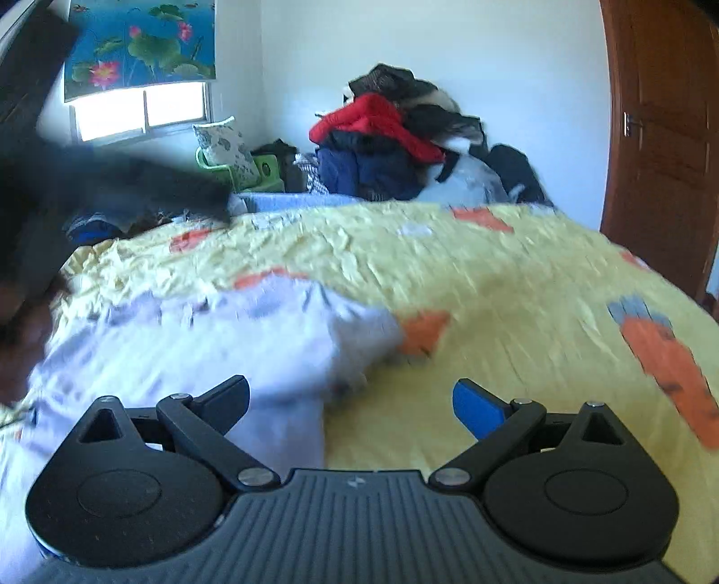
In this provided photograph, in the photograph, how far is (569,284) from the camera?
36.0 cm

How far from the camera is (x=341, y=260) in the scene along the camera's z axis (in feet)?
1.526

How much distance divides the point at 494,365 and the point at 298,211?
582mm

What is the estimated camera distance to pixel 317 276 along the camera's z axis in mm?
424

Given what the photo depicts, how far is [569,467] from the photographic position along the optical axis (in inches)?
2.02

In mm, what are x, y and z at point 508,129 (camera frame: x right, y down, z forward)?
(916, -1005, 1638)

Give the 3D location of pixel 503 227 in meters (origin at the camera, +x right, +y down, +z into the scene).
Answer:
(0.275, -0.132, 0.560)

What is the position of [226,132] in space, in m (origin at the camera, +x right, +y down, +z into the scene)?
(-0.880, -1.156, 1.999)

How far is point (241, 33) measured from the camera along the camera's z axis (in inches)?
81.44

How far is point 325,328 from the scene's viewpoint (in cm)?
29.5

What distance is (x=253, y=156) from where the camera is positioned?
2.265 meters

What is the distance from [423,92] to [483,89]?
40.7 centimetres

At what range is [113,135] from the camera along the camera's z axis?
160.6 cm

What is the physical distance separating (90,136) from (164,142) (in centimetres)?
58.1

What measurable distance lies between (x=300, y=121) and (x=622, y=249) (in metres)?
2.552

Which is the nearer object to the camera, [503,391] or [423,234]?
[503,391]

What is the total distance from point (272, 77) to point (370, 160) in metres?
1.761

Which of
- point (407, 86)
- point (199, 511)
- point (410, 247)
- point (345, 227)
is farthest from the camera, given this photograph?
point (407, 86)

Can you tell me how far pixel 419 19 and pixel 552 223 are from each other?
6.316 ft

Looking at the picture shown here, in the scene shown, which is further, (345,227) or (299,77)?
(299,77)

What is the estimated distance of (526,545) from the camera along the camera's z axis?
3.6cm

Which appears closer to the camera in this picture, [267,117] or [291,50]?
[291,50]

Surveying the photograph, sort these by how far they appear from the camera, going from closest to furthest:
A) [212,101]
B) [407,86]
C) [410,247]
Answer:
[410,247] → [407,86] → [212,101]
